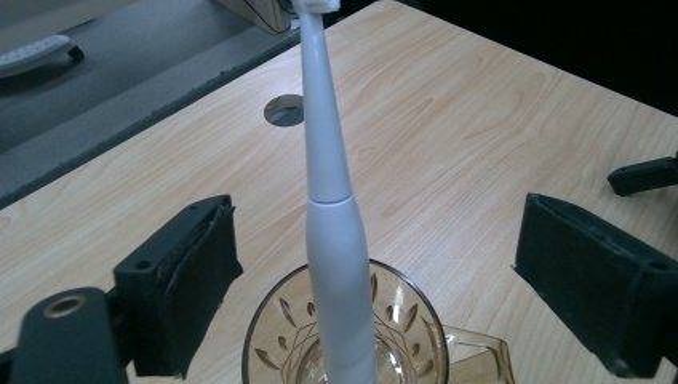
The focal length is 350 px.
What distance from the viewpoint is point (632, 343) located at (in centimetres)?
6.2

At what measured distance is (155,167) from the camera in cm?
32.1

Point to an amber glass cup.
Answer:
(400, 320)

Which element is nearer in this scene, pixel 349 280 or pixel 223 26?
pixel 349 280

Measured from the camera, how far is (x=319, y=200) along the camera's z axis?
0.382 ft

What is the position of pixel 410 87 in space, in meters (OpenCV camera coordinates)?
(0.076, -0.112, 0.371)

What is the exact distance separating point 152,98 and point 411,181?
1345mm

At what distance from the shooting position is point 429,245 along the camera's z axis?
26.3 centimetres

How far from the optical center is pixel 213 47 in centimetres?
151.6

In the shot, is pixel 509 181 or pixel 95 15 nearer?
pixel 509 181

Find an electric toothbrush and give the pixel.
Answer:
(331, 199)

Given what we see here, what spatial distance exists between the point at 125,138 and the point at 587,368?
4.536ft

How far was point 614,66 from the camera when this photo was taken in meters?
0.58

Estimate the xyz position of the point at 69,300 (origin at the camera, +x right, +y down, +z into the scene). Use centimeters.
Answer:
(-4.8, 1.9, 6.1)

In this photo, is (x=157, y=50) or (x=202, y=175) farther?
(x=157, y=50)

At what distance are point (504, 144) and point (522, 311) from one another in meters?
0.15

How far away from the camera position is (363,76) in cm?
38.6

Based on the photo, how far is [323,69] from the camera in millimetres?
102

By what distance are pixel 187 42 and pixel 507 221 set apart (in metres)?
1.66
